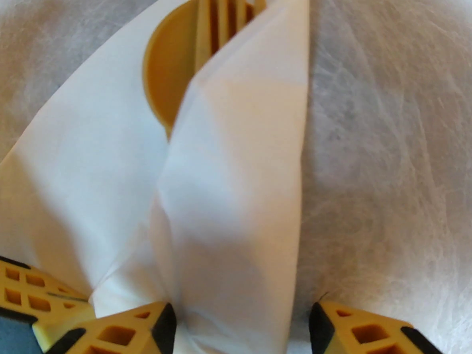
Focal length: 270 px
In the gripper frame, the vertical correction needed to align with the utensils seen at (x=177, y=60) is 8.1cm up.
The side of the gripper that the utensils seen at (x=177, y=60) is on is the left.
From the lens, the utensils seen at (x=177, y=60) is about 7.6cm away.
